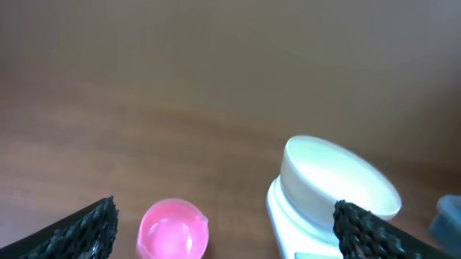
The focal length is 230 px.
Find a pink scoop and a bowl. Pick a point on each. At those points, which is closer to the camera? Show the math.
Pink scoop: at (173, 229), depth ≈ 27.0 cm
Bowl: at (327, 175), depth ≈ 40.8 cm
Compare the depths: 27.0 < 40.8
Closer: pink scoop
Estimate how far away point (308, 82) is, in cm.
61.2
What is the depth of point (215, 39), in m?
0.541
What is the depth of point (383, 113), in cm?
67.7
